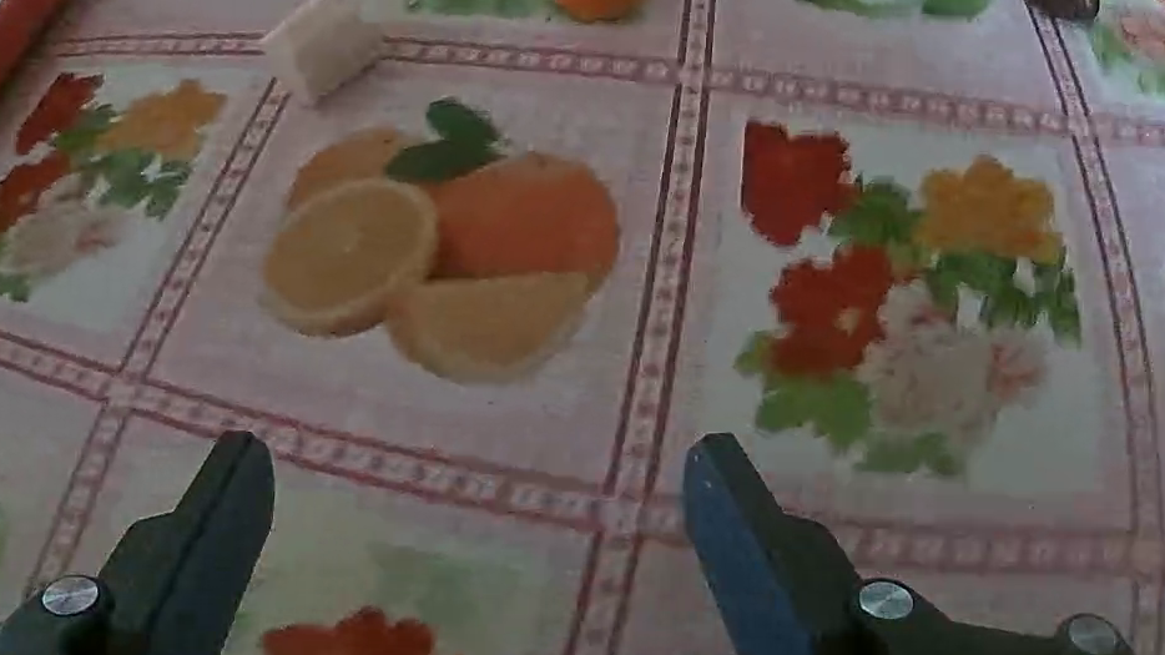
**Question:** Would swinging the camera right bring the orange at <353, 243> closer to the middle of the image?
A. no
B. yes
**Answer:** A

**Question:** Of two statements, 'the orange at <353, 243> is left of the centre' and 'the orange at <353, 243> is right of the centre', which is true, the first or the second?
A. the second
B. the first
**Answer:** B

